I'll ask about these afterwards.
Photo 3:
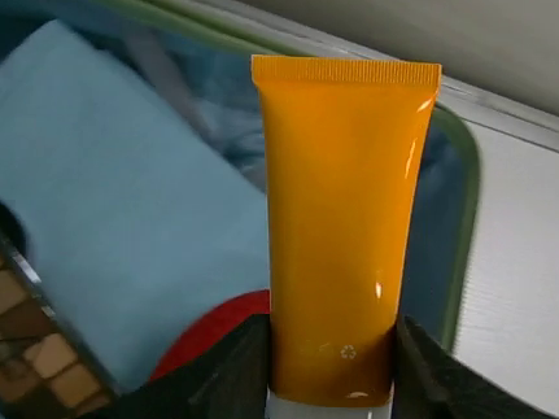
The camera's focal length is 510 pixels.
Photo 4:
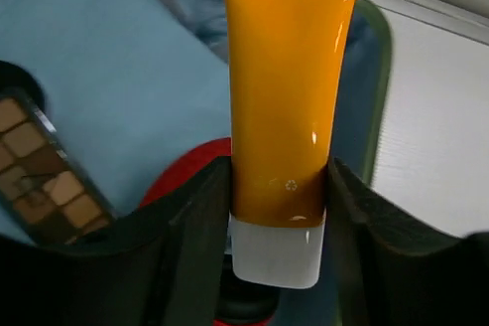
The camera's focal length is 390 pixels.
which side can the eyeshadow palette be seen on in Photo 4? left
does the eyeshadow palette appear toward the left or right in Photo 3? left
